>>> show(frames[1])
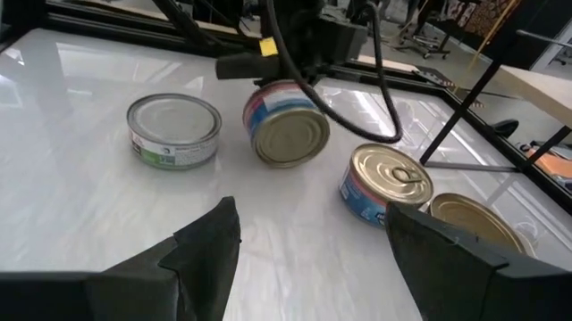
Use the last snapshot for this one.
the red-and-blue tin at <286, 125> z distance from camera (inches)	10.7
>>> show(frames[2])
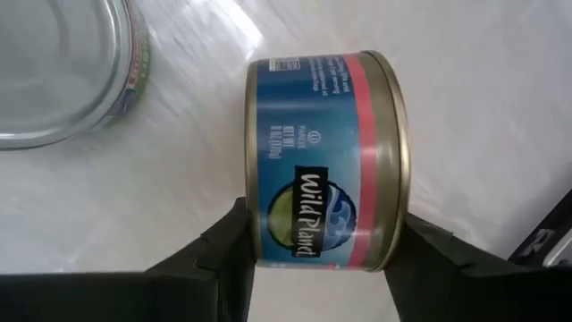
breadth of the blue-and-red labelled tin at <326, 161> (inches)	1.8
